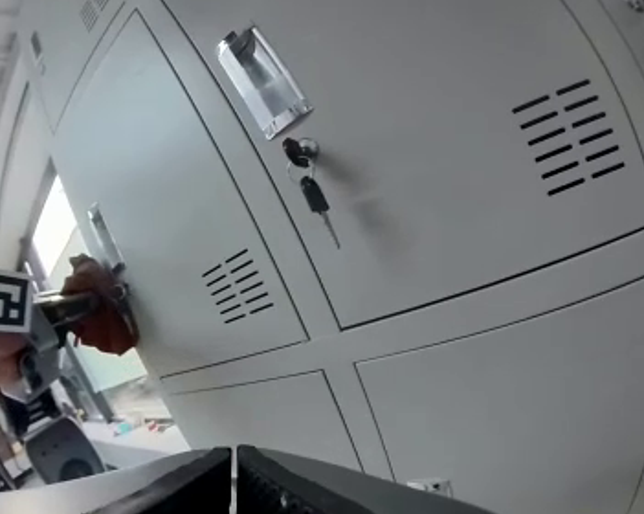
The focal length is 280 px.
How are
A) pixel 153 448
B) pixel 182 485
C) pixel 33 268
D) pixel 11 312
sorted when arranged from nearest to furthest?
pixel 182 485
pixel 11 312
pixel 153 448
pixel 33 268

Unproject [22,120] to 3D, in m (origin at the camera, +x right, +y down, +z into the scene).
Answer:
(-1.731, -1.011, 1.052)

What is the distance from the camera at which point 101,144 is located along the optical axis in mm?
279

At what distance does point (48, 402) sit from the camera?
0.720 meters

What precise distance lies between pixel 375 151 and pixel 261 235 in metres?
0.111

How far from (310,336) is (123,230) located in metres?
0.265

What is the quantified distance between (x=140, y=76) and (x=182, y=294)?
25.3 cm

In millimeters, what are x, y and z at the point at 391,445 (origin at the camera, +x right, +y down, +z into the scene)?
(75, 167, 229)

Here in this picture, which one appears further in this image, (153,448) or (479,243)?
(153,448)

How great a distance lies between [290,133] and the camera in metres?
0.215

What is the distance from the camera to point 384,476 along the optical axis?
23.5cm

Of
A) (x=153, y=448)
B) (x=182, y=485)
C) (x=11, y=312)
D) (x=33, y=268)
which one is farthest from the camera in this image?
(x=33, y=268)

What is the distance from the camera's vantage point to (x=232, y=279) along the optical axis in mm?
254

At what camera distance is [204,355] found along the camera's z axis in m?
0.285

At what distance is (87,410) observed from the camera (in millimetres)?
1879

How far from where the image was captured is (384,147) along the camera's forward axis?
7.86 inches

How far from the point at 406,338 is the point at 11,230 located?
3.334m

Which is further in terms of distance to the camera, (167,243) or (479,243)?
(167,243)

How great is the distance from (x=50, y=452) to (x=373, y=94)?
5.059 ft

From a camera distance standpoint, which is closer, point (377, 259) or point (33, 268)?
point (377, 259)

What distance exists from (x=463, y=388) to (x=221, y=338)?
0.756 feet

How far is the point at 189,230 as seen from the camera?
0.260m

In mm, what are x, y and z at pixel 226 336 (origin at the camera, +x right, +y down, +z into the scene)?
(-97, 83, 269)
